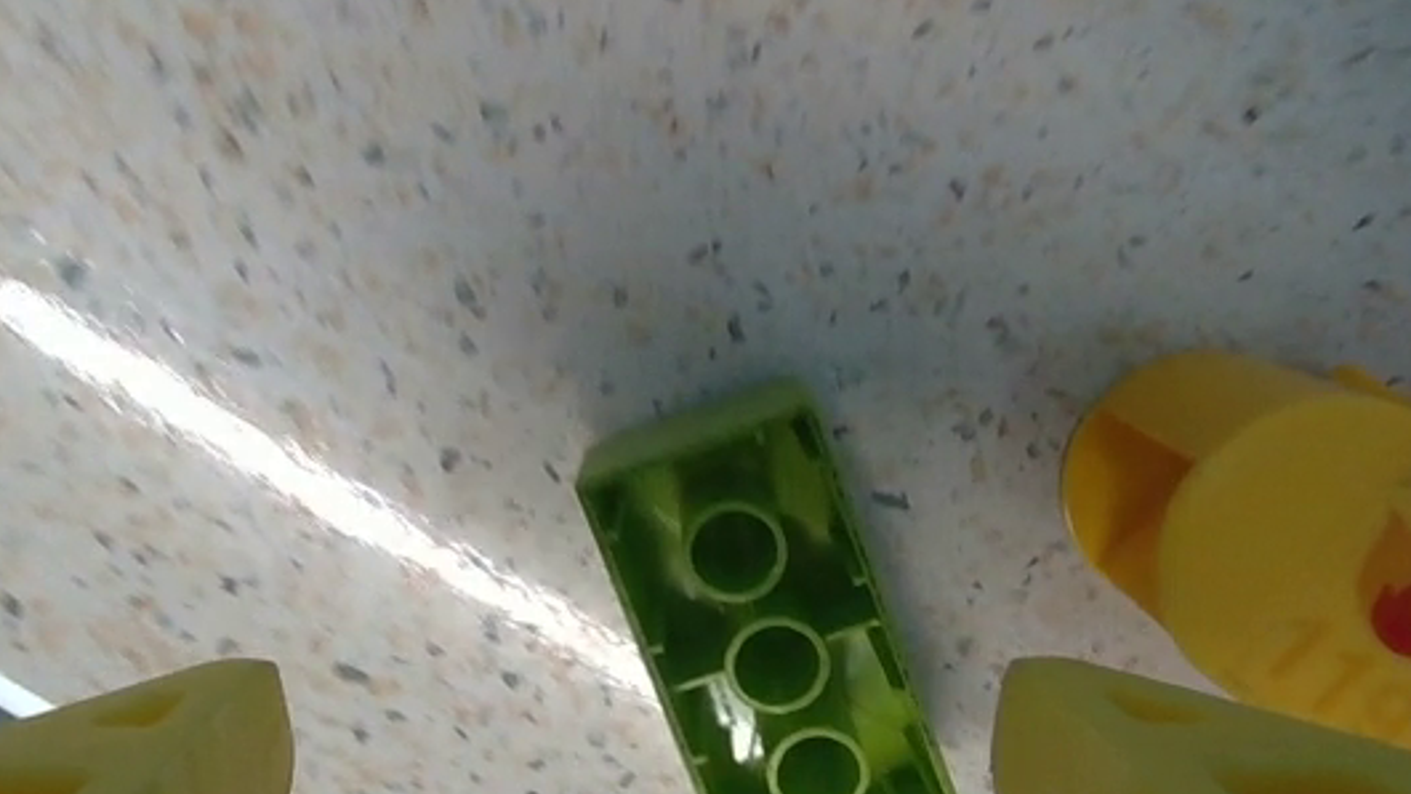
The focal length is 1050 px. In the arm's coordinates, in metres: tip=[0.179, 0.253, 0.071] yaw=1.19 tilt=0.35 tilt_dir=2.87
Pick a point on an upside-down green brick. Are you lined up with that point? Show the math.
Upside-down green brick: at (776, 670)
Going straight down, the gripper lands at: (650, 560)
Offset right in the picture ≈ 0.016 m
Offset up in the picture ≈ -0.015 m
Picture right, in the arm's axes = (cos(yaw), sin(yaw)) = (cos(1.19), sin(1.19)) = (0.372, 0.928)
Picture up, in the arm's axes = (-sin(yaw), cos(yaw)) = (-0.928, 0.372)
Move = offset right · picture right + offset up · picture up = 0.016 · (0.372, 0.928) + (-0.015) · (-0.928, 0.372) = (0.020, 0.009) m
Goal = tip + move = (0.179, 0.253) + (0.020, 0.009) = (0.199, 0.262) m
Length of the move = √(0.020² + 0.009²) = 0.022 m
Lined up (within 0.02 m)? 0.022 ≥ 0.02, so no
